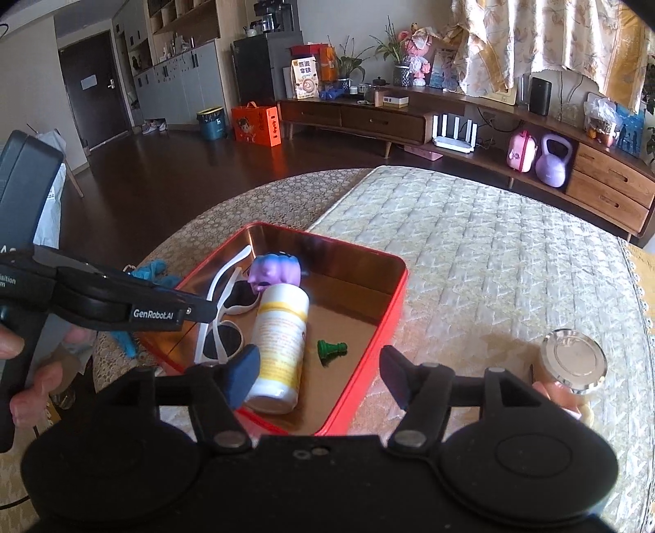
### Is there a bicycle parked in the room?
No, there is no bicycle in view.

### Give the depth of the silver lid near <573, 360> relative to the camera.
19.1 cm

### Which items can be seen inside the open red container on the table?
The container holds a pair of white-framed sunglasses, a white and yellow bottle, a purple toy and a small green piece.

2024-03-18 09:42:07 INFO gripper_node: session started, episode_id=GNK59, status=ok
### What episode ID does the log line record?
The log line records the episode ID GNK59.

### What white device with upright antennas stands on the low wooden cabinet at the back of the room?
It is a Wi-Fi router.

### Would you say the white bottle near <280, 349> sits under 50 cm away from the camera? Answer yes or no.
yes

### Please report the distance between the lens and the point at <493, 215>.
42.7 cm

